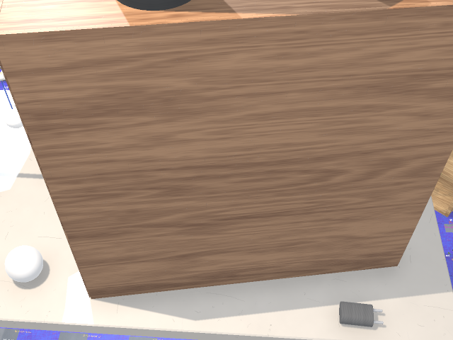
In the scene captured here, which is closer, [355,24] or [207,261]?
[355,24]

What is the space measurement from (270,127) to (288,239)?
0.770ft

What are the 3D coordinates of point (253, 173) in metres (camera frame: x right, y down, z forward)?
(0.032, 0.004, 0.666)

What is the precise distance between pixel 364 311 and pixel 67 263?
474 millimetres

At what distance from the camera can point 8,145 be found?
105.9 cm

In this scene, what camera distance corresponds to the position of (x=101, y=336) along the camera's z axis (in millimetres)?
1669

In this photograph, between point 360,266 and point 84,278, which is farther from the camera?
point 360,266

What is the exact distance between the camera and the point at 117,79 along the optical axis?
1.746 ft

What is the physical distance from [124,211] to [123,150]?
0.11 metres

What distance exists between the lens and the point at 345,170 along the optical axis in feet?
2.24

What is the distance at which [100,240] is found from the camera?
2.406ft

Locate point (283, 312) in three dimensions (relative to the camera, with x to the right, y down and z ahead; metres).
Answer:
(0.087, 0.218, 0.837)

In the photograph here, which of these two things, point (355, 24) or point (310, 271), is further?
point (310, 271)

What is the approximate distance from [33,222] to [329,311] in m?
0.52

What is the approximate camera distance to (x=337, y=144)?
645mm

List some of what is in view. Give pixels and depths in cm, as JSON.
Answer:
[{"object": "plug", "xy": [357, 314], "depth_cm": 81.4}]

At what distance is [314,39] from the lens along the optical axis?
1.722 ft

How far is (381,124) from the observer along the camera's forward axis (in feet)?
2.06
